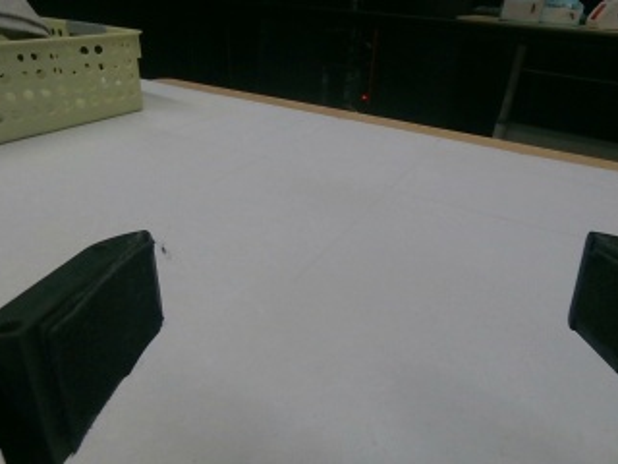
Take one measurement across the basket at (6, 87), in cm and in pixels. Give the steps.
Physical size ≈ 7.7 cm
Opposite edges: (17, 42), (37, 132)
Size in pixels = √((37 − 17)² + (132 − 42)²) = 92 px
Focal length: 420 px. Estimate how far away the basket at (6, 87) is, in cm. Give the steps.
Depth = focal length × physical size / size in pixels = 420 × 7.7 / 92 = 35.2 cm
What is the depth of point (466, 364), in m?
0.179
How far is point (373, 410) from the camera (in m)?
0.157
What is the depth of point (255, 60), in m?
1.519
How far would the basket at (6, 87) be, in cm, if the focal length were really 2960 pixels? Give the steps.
Depth = focal length × physical size / size in pixels = 2960 × 7.7 / 92 = 247.7 cm
